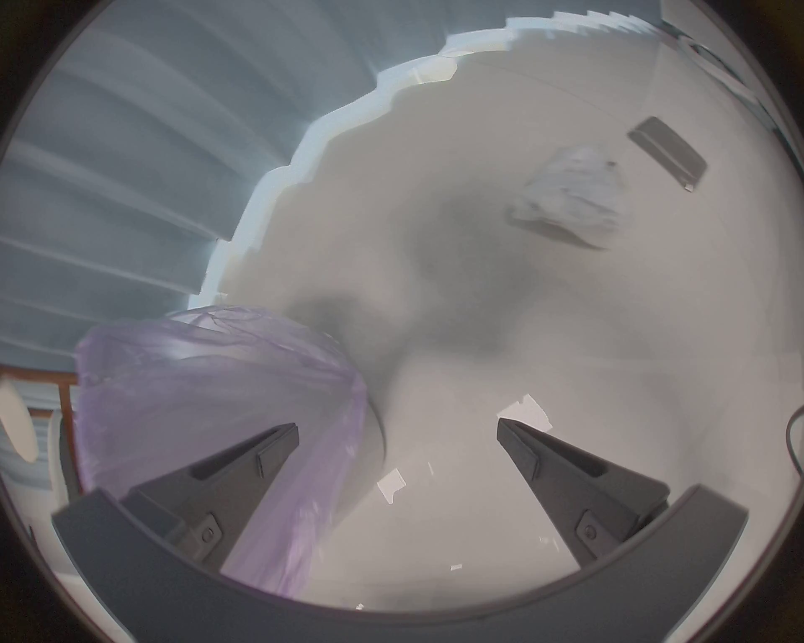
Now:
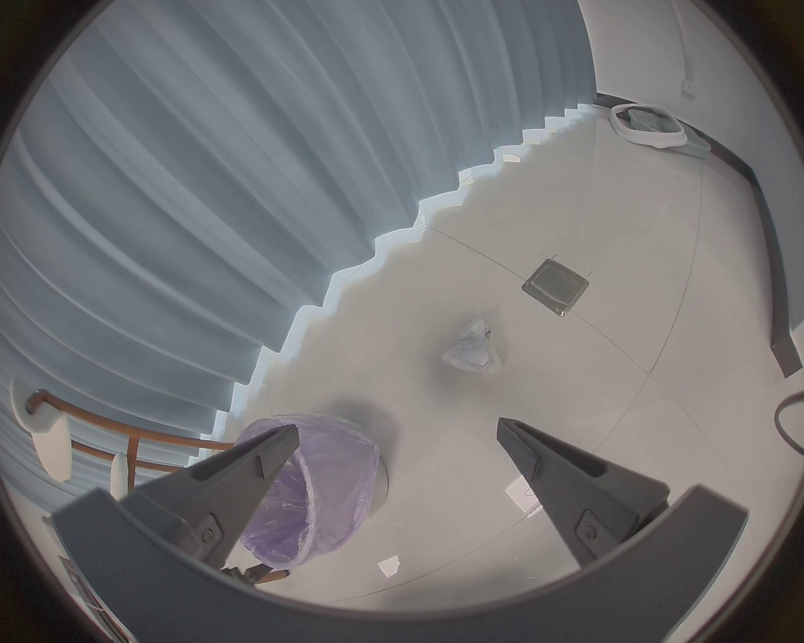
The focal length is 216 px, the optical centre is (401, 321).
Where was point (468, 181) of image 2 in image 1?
[519, 26]
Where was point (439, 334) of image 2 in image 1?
[496, 175]
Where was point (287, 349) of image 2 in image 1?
[246, 235]
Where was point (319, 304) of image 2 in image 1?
[289, 159]
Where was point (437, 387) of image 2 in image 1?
[496, 268]
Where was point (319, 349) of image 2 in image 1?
[285, 223]
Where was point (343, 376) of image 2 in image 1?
[314, 257]
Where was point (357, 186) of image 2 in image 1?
out of view
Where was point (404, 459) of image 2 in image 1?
[418, 410]
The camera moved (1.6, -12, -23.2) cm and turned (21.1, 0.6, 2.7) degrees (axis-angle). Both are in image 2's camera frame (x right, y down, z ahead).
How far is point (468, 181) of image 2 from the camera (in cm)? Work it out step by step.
Same point in image 1: (519, 26)
Lens distortion: too large to triangulate
Depth by eye: about 71.5 cm
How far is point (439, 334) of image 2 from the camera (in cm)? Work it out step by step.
Same point in image 1: (496, 175)
Lens distortion: too large to triangulate
Depth by eye: about 50.0 cm
